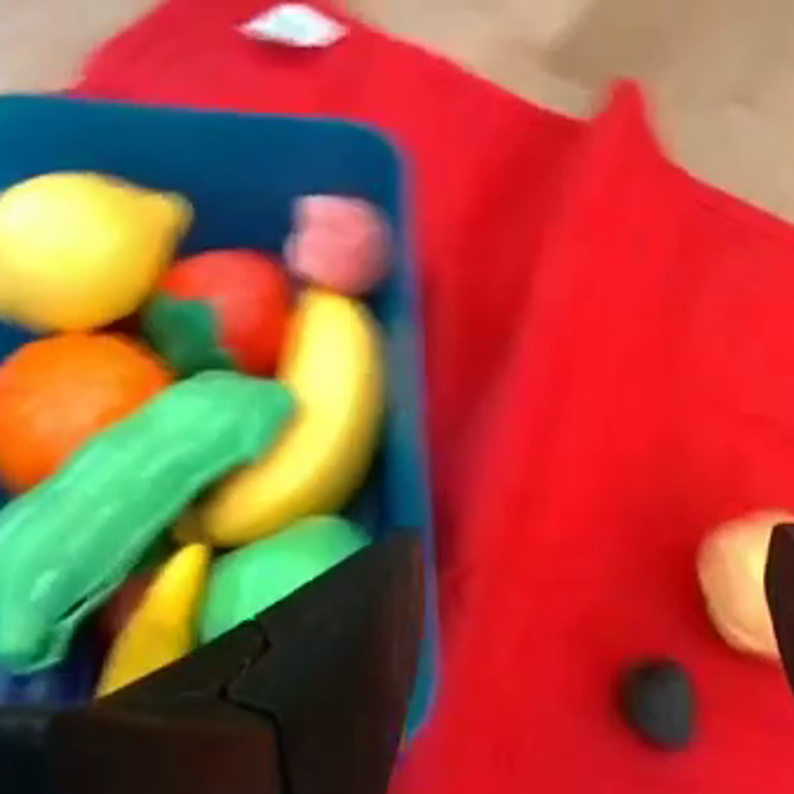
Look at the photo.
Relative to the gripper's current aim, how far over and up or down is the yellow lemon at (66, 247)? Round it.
Left 13 cm, up 3 cm.
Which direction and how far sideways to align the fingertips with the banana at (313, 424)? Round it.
Left 7 cm.
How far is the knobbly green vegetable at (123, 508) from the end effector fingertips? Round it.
12 cm.
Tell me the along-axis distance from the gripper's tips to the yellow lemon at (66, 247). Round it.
11 cm.
